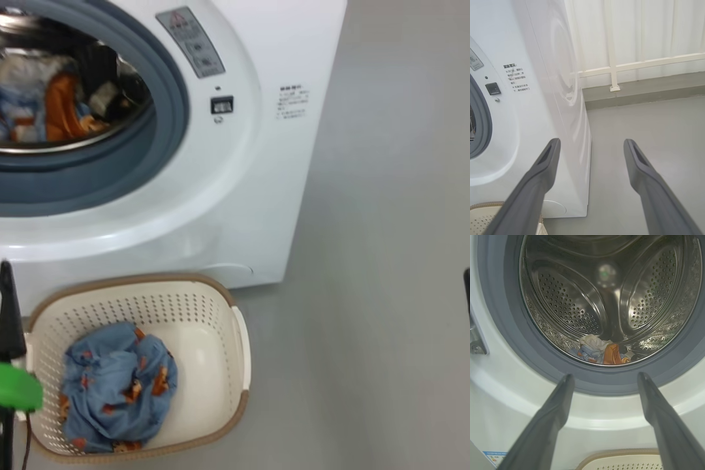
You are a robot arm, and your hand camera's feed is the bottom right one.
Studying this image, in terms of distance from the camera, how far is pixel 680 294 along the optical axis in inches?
19.24

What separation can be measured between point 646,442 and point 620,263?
50.9 cm

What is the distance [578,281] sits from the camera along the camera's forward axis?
0.537 meters

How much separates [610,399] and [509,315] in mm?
214

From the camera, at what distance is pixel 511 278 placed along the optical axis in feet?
0.737

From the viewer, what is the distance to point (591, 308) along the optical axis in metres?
0.581

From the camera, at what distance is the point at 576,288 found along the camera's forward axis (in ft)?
1.806

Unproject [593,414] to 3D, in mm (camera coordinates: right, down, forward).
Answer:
(12, 127, 318)

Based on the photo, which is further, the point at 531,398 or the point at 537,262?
the point at 537,262

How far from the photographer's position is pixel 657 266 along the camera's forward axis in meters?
0.486

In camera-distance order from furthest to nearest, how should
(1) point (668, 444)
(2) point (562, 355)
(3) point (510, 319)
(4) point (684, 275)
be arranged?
(4) point (684, 275) → (2) point (562, 355) → (3) point (510, 319) → (1) point (668, 444)

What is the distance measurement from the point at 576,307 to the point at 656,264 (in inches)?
11.72

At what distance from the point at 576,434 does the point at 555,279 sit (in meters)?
0.468

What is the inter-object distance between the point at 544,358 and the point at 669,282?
48.4 cm

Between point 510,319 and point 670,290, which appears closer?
point 510,319

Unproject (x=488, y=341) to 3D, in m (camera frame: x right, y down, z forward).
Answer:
(-0.141, -0.016, 0.246)

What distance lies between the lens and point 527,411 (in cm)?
29.9

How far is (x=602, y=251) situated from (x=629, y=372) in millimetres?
384

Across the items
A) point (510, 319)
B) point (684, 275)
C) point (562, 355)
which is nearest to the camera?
point (510, 319)

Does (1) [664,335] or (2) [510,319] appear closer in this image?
(2) [510,319]

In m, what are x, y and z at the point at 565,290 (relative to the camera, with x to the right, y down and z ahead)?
(-0.073, -0.208, 0.559)

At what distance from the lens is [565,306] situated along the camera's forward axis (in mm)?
588

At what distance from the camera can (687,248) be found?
431 mm
